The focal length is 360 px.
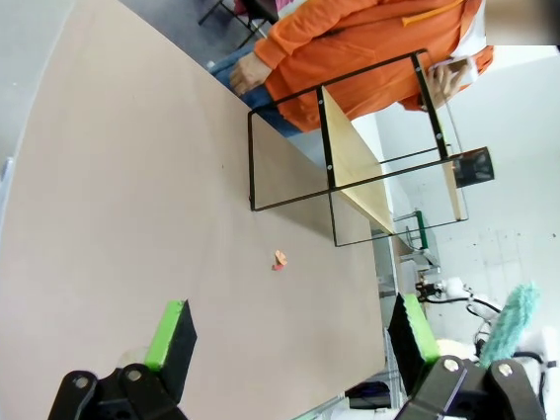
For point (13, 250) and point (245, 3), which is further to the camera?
point (245, 3)

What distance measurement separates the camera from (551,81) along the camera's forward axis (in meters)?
2.215

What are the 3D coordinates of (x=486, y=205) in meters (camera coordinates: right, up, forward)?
(2.177, 0.063, 3.332)

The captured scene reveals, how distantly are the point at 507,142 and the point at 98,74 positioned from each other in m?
3.634

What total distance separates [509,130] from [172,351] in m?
3.605

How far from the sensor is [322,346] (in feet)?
2.412

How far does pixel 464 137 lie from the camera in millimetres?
3032

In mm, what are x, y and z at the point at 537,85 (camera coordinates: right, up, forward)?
(2137, 1054, 2292)

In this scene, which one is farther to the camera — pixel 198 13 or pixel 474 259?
pixel 474 259

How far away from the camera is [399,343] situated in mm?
120

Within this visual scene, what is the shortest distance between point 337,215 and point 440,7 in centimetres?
62.5

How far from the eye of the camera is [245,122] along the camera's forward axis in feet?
2.202

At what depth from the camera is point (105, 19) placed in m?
0.394

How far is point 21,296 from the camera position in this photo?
24.5cm

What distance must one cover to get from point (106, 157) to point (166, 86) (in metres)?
0.173

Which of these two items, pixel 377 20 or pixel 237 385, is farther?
pixel 377 20

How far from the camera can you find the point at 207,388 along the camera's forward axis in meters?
0.414

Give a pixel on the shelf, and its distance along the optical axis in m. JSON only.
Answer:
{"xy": [359, 166], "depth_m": 0.679}
